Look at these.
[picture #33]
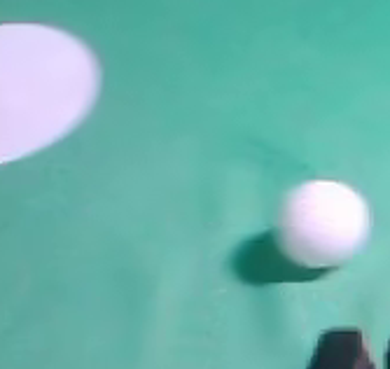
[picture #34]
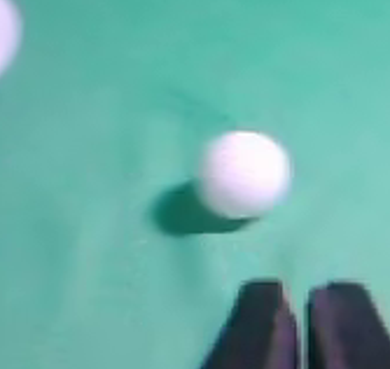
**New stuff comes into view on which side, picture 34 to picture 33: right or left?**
left

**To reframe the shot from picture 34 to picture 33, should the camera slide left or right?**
left

